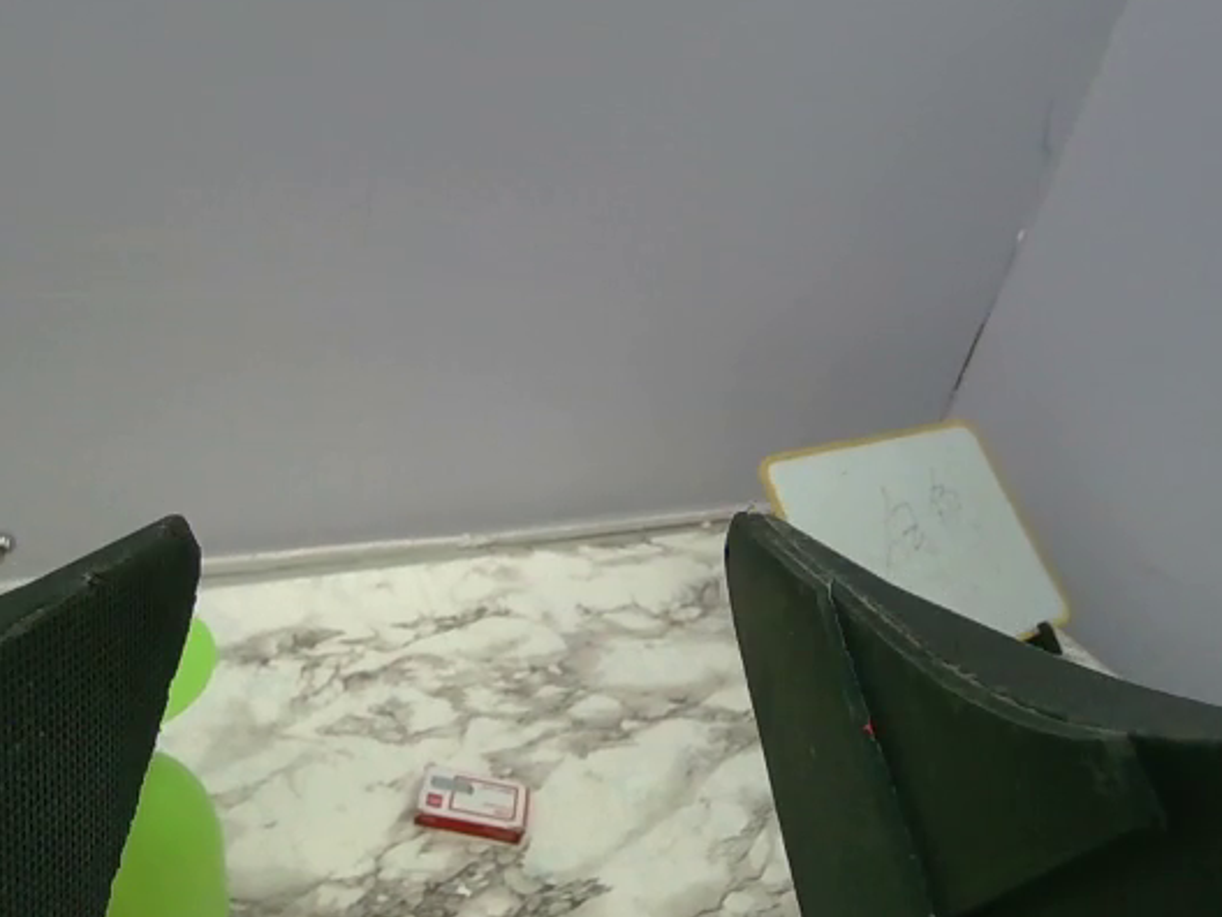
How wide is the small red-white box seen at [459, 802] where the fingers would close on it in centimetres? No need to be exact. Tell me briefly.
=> About 4 cm.
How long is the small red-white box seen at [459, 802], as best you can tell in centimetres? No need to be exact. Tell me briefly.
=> Best guess, 7 cm.
